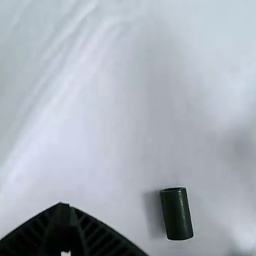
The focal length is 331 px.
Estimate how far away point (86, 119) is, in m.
0.23
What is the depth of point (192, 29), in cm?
24.3
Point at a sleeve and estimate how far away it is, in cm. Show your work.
Location: (175, 213)
Edge pixels: (171, 187), (180, 239)
Size in pixels = sqrt((180 - 171)^2 + (239 - 187)^2) = 53 px
Actual size ≈ 3.6 cm
Depth = focal length * actual size / size in pixels = 331 * 3.6 / 53 = 22.5 cm
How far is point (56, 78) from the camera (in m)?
0.23
